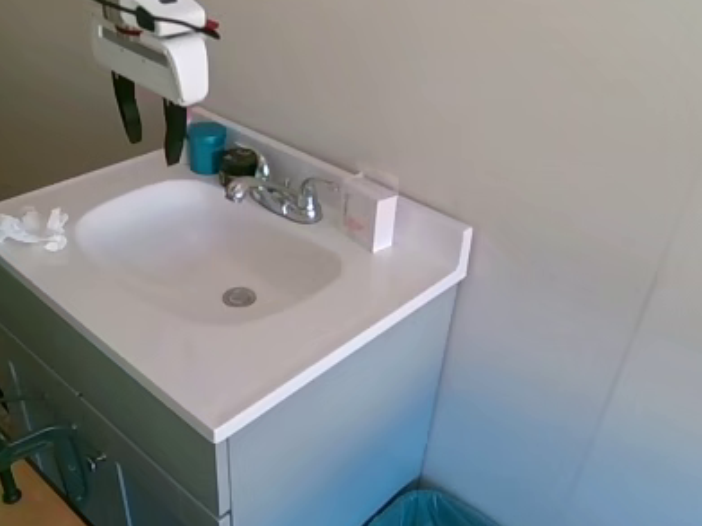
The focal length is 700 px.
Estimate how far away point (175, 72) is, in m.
0.787
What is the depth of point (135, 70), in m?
0.851
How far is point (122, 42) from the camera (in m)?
0.851
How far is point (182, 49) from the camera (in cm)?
77.9
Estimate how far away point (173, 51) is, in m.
0.773
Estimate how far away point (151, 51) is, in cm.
81.5
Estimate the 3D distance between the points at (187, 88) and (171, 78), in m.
0.024
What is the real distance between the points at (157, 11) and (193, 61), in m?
0.063
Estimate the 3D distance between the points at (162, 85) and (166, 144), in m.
0.082
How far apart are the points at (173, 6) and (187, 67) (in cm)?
6.6
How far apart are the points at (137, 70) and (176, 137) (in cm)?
9.0
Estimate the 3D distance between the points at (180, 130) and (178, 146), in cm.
2.3
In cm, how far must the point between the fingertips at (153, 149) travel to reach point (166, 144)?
5.4
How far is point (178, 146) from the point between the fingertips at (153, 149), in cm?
5.6
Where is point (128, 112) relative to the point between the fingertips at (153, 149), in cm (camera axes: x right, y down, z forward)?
-3.1, -4.8, -0.7
